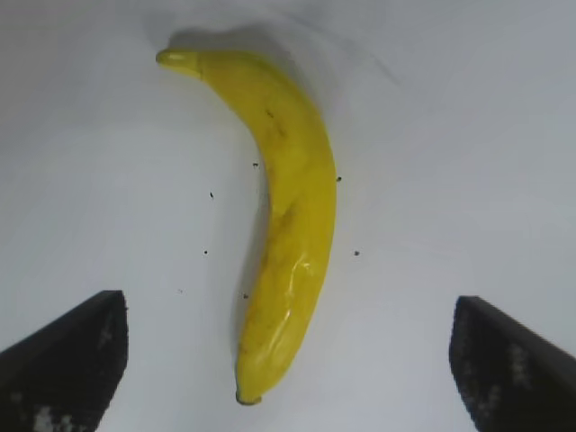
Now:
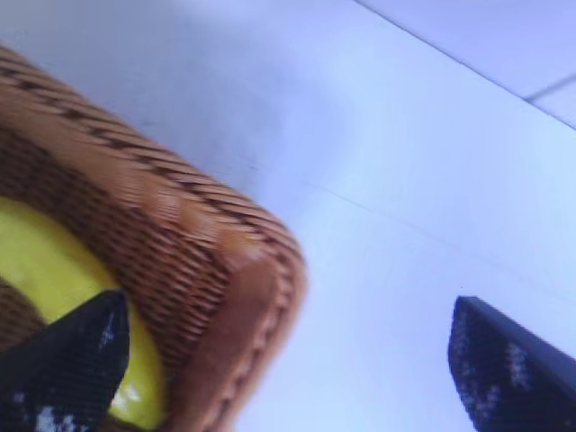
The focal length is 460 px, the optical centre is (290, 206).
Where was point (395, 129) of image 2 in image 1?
out of view
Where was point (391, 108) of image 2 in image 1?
out of view
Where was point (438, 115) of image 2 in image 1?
out of view
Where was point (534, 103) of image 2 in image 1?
out of view
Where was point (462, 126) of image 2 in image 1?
out of view
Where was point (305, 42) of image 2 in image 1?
out of view
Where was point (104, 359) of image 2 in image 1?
on the gripper
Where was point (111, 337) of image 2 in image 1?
on the gripper
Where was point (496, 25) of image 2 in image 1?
out of view
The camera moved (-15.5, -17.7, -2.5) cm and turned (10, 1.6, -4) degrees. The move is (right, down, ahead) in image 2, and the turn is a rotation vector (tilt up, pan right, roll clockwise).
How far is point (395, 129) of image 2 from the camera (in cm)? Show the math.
Same point in image 1: out of view, so can't triangulate
Depth ≈ 28.6 cm
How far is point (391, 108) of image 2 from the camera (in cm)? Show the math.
Same point in image 1: out of view, so can't triangulate
Depth ≈ 28.7 cm
